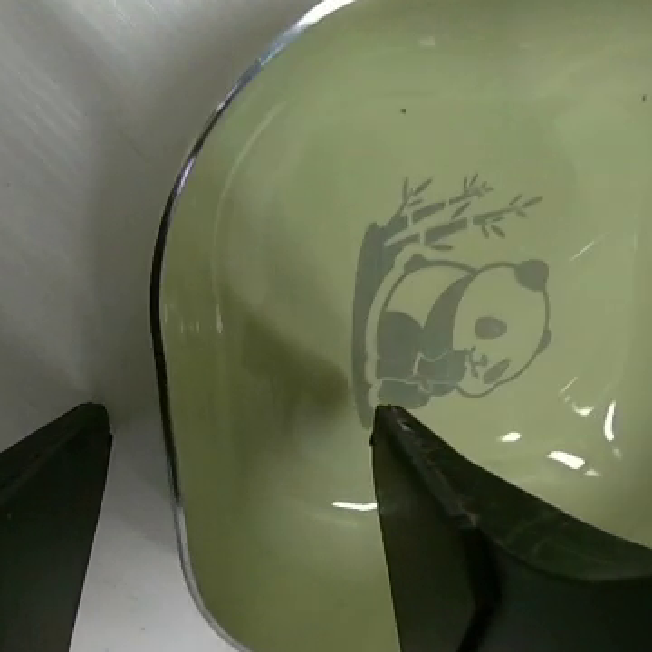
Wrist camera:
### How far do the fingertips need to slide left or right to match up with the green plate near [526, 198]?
About 6.1 cm to the right, I think.

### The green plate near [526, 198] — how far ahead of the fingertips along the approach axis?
I'd say 3.7 cm.

